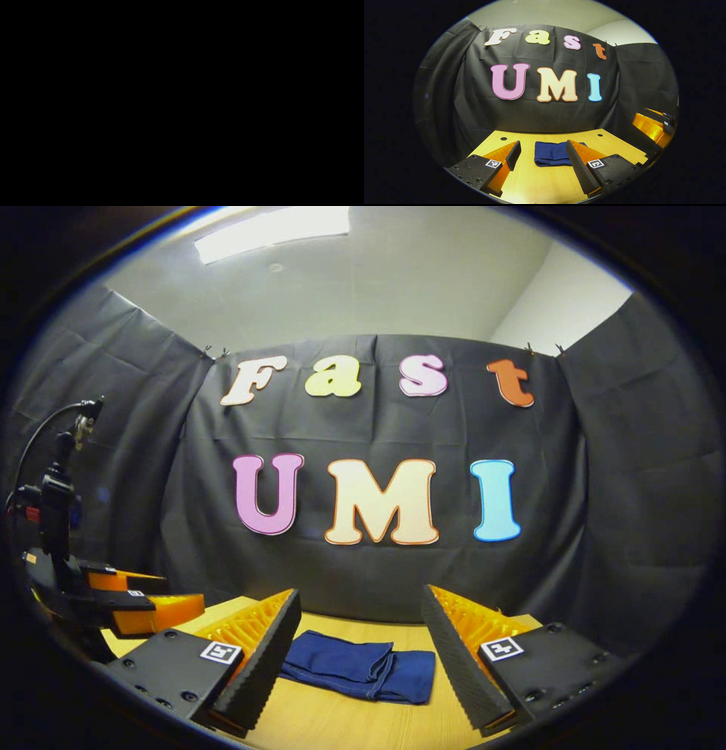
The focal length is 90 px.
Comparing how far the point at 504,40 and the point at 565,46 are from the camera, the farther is the point at 565,46.
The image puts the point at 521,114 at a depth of 669 mm.
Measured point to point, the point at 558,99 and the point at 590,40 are 882 mm apart.
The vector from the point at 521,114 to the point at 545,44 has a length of 694 mm.
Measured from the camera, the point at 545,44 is 622 mm away.
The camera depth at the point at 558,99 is 696 mm.
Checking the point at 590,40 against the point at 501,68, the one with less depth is the point at 501,68.
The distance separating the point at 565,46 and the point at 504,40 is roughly 550 mm.
